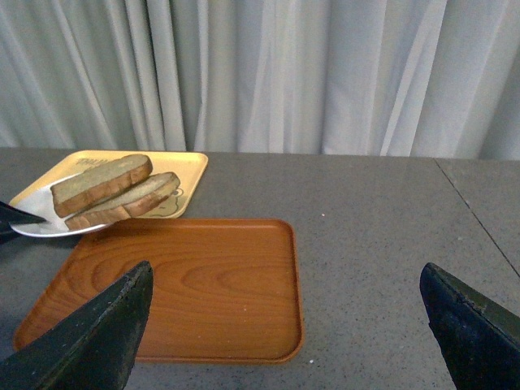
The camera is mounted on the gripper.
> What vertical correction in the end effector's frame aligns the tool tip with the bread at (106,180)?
Down: 12.3 cm.
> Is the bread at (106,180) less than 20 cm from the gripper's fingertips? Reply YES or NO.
NO.
